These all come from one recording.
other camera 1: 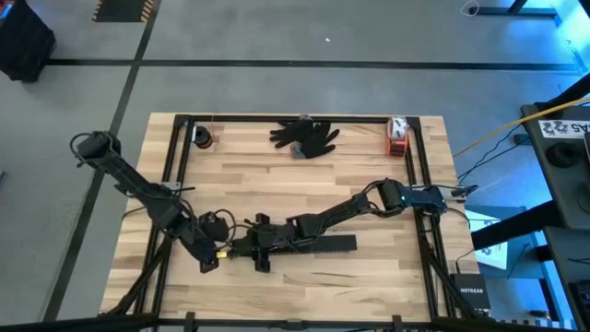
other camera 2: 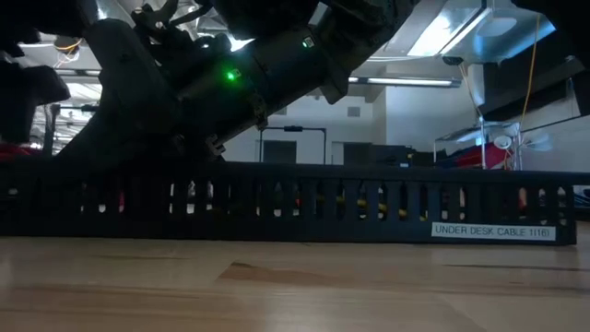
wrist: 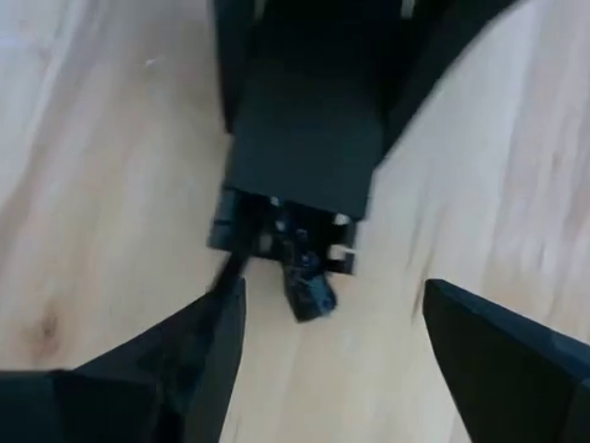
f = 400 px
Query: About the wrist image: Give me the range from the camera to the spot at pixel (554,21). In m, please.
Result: 0.230
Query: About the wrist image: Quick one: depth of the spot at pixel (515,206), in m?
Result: 0.221
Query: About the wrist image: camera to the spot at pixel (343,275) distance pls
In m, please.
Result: 0.192
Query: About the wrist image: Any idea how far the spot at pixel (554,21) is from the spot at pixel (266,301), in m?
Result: 0.227
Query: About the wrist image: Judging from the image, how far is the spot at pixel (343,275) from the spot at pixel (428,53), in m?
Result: 0.105
